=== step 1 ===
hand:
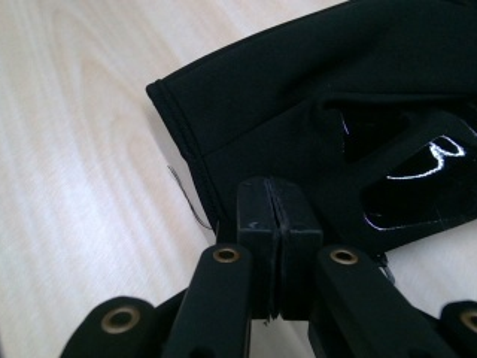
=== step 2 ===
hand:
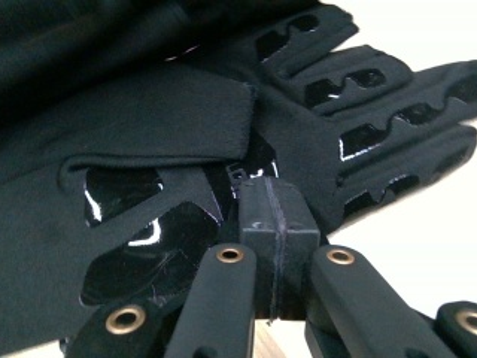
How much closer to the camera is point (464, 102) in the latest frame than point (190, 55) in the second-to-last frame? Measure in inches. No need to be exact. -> 1 inch
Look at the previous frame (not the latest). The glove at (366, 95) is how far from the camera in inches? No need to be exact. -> 5 inches
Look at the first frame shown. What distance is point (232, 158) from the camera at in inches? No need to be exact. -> 4 inches
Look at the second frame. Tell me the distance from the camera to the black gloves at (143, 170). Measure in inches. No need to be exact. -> 5 inches
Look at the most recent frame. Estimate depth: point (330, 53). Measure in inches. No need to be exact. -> 6 inches
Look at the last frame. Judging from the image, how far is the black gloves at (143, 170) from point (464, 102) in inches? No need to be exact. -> 5 inches
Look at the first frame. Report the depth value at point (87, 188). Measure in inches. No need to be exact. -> 5 inches
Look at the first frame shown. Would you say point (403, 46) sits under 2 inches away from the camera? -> no
